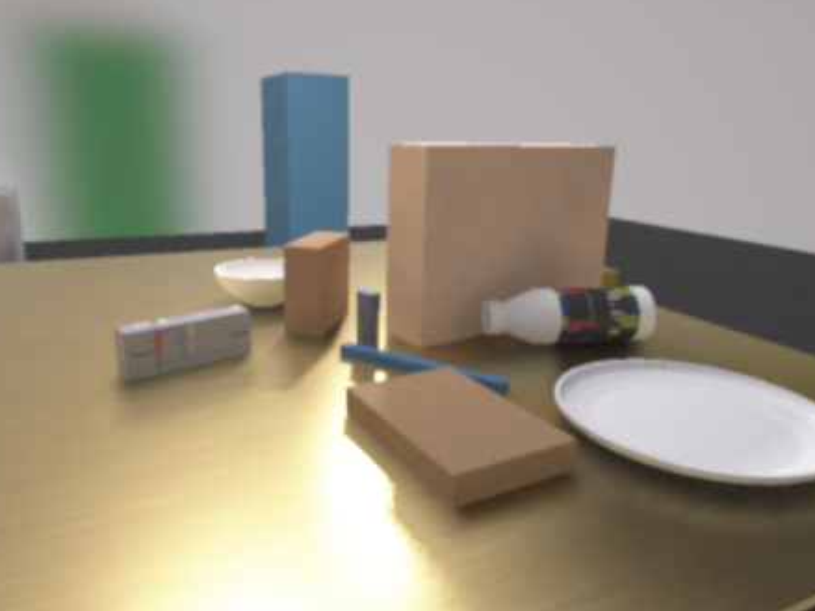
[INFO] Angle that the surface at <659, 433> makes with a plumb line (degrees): 90
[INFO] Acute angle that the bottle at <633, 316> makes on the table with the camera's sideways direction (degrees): 11
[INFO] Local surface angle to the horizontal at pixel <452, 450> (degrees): 0
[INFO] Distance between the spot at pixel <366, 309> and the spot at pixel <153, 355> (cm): 17.5
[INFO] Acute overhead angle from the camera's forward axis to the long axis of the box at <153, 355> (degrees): 46
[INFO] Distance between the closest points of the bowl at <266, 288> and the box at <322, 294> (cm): 1.5
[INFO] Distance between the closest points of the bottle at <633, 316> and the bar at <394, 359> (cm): 8.0
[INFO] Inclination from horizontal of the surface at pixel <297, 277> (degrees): 90
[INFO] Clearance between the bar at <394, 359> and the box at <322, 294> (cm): 4.7
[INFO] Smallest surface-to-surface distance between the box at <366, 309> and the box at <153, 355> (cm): 9.1
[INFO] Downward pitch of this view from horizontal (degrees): 16
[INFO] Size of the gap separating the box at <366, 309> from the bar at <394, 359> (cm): 0.9
